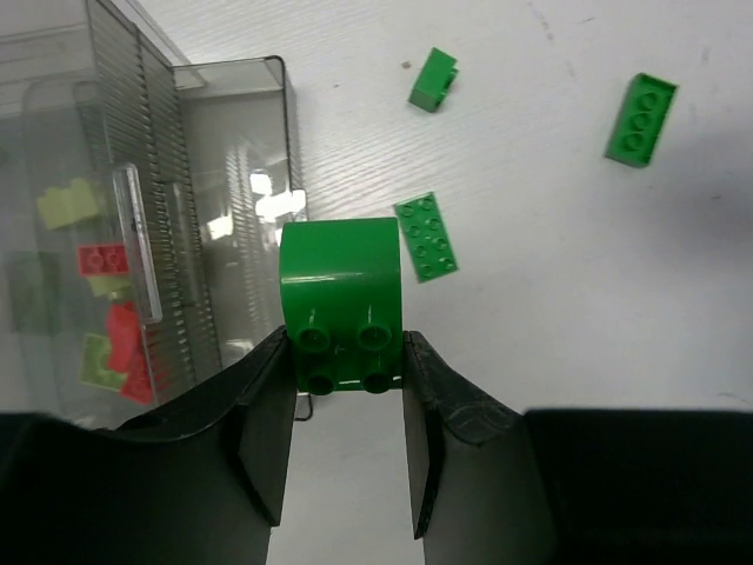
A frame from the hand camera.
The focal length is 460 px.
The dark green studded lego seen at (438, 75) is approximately 0.023 meters in width.
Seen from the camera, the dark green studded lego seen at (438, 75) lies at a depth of 0.322 meters.
